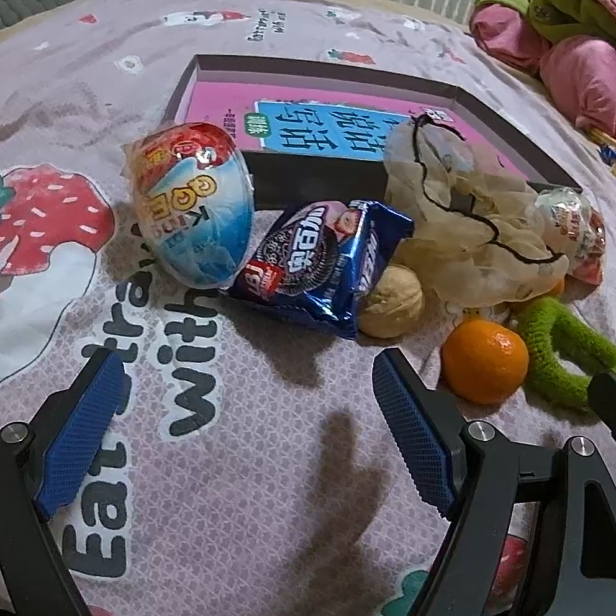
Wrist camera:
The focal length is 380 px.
Shifting my gaze from the red egg-shaped pack near column 571, row 223 to the walnut in this shot, do my eyes move right or left? -> left
Placing cropped thumbnails of the walnut and the blue egg-shaped snack pack near column 189, row 204 side by side in their original left-to-right order, which would be at the right end, the blue egg-shaped snack pack near column 189, row 204 or the walnut? -> the walnut
